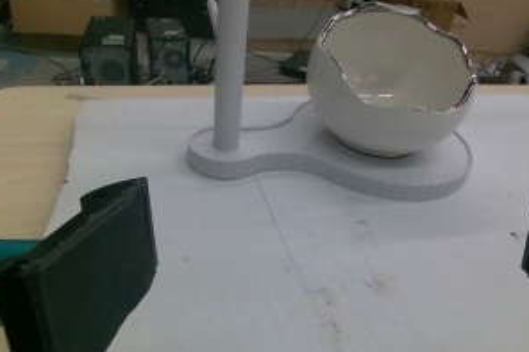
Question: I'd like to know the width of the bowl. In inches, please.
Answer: 5.1 inches.

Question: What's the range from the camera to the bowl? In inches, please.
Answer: 14.4 inches.

